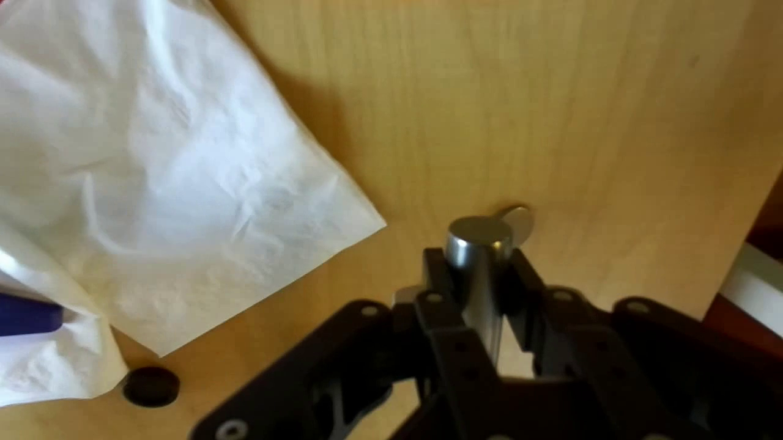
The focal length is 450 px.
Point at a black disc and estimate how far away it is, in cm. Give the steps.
Position in the image: (151, 386)
Edge pixels: (122, 387), (179, 387)
Apparent span = 179 - 122 = 57 px
True span ≈ 3.3 cm
Depth = focal length × true span / apparent span = 450 × 3.3 / 57 = 26.1 cm
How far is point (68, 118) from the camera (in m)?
0.171
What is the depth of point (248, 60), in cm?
17.8
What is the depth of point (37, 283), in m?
0.215
